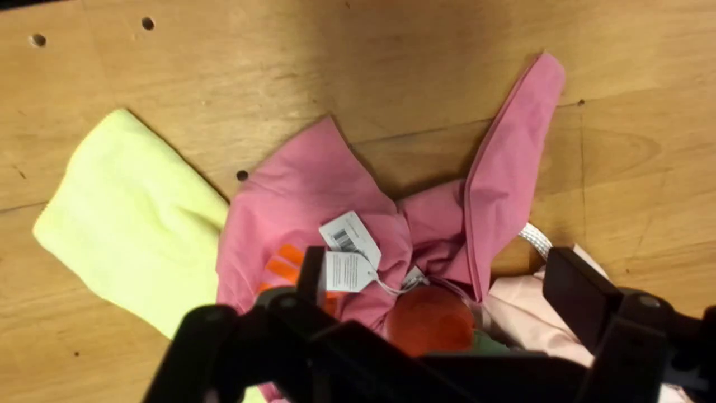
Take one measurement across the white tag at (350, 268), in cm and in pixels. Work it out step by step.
Physical size ≈ 3.0 cm
Endpoints: (349, 291), (351, 252)
Size in the image = √((351 − 349)² + (291 − 252)²) = 39 px
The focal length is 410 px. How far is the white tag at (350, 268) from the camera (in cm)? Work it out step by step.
Depth = focal length × physical size / size in the image = 410 × 3.0 / 39 = 31.5 cm
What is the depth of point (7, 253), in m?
0.34
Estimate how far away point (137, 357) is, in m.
0.37
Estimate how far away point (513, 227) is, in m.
0.34
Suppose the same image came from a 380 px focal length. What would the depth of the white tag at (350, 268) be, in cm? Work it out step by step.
Depth = focal length × physical size / size in the image = 380 × 3.0 / 39 = 29.2 cm
